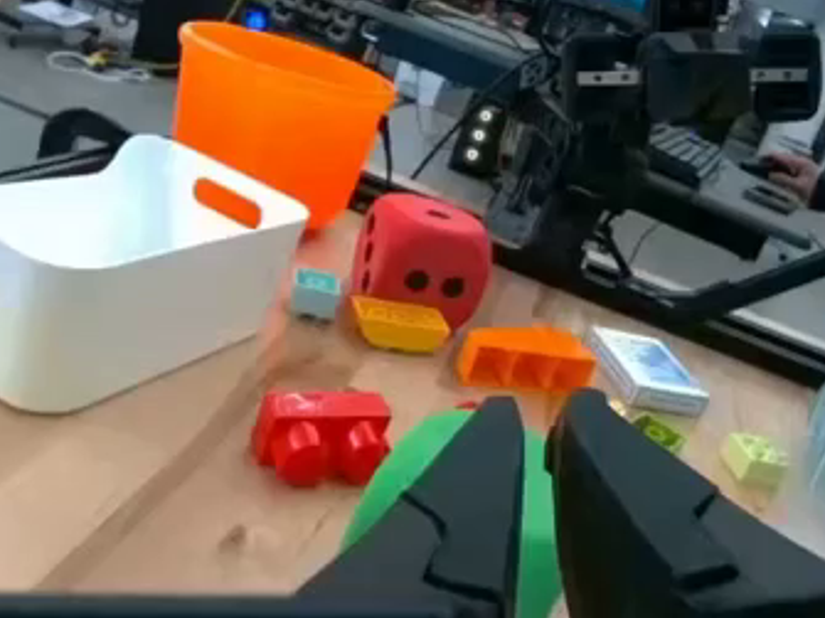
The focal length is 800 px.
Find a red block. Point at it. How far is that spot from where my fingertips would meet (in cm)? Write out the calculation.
Where the fingertips would meet: at (534, 425), depth ≈ 11.0 cm
Red block: at (422, 244), depth ≈ 54.7 cm
Ahead = object depth - fingertip depth = 54.7 - 11.0 = 43.7 cm
Right of the fingertips ≈ -3.6 cm
Down from the fingertips ≈ -4.7 cm
Straight-line distance = √(ahead² + right² + down²) = √(43.7² + (-3.6)² + (-4.7)²) = 44.1 cm
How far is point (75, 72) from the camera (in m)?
3.86
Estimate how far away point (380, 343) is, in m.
0.53
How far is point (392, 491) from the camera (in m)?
0.28
